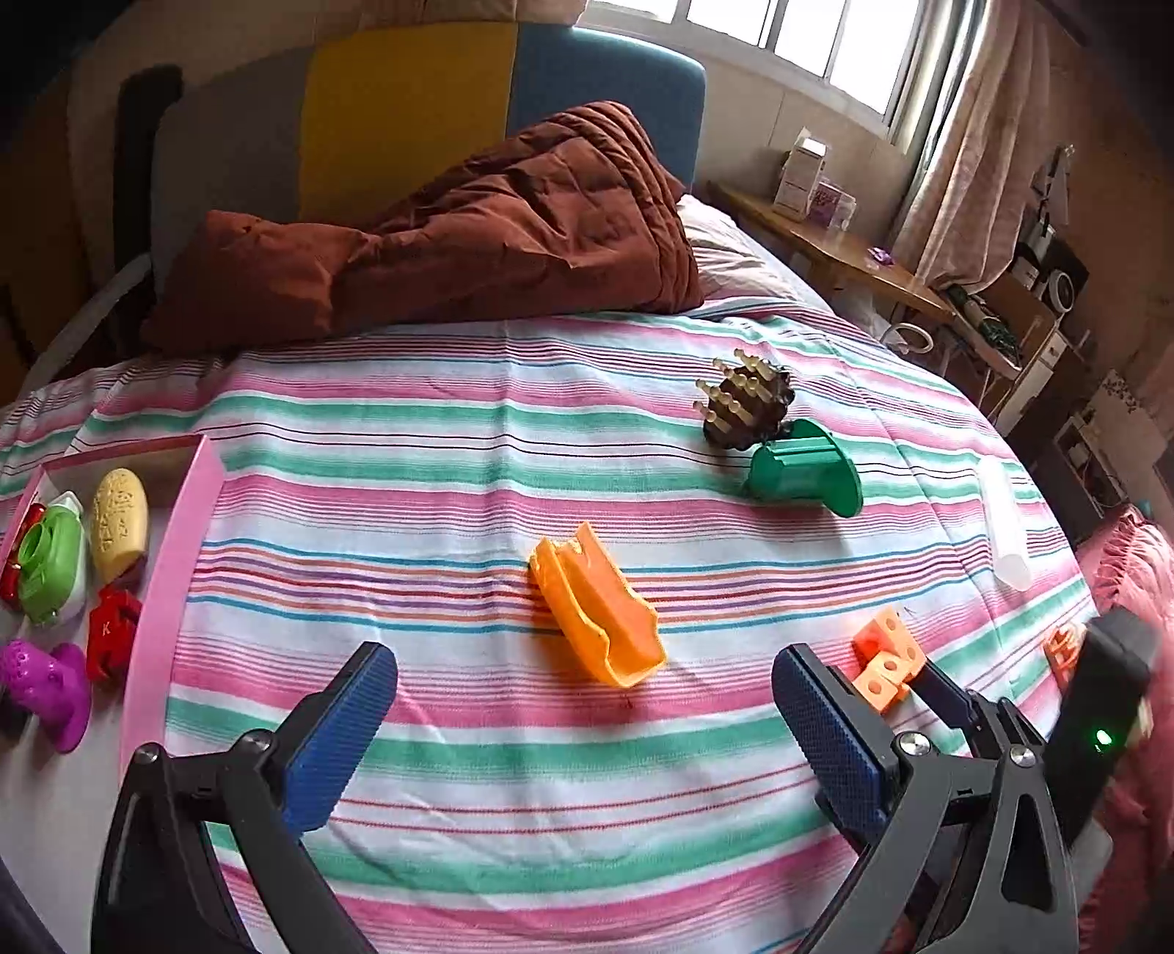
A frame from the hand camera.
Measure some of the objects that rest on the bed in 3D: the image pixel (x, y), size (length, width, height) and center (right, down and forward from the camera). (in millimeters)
orange plastic toy: [613, 631]; [65, 31, 22]; [3, 52, 171] mm

